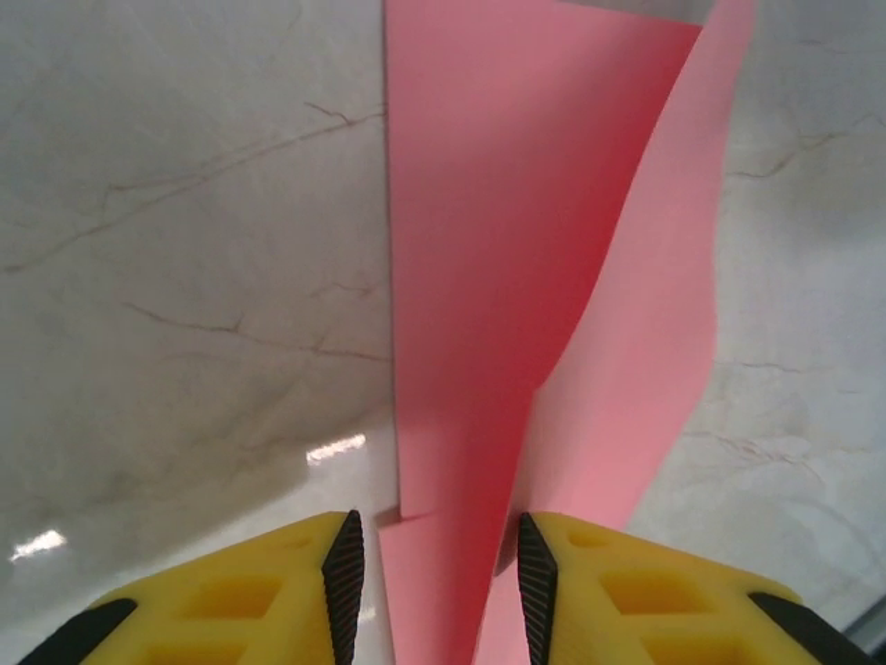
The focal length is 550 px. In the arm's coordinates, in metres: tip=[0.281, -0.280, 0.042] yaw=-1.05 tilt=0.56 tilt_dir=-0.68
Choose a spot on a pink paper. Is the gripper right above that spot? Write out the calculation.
Pink paper: pixel (526, 277)
Spot straight below the gripper: (380, 479)
Gap right in the picture: about 0.035 m
Gap up in the picture: about 0.040 m
Picture right, in the arm's axes = (cos(yaw), sin(yaw)) = (cos(-1.05), sin(-1.05)) = (0.498, -0.867)
Picture up, in the arm's axes = (-sin(yaw), cos(yaw)) = (0.867, 0.498)
Move = gap right * picture right + gap up * picture up = 0.035 * (0.498, -0.867) + 0.040 * (0.867, 0.498) = (0.052, -0.010) m
Goal = tip + move = (0.281, -0.280) + (0.052, -0.010) = (0.333, -0.290) m
Distance to move = sqrt(0.052^2 + (-0.010)^2) = 0.053 m
Lined up (within 0.02 m)? 0.053 >= 0.02, so no
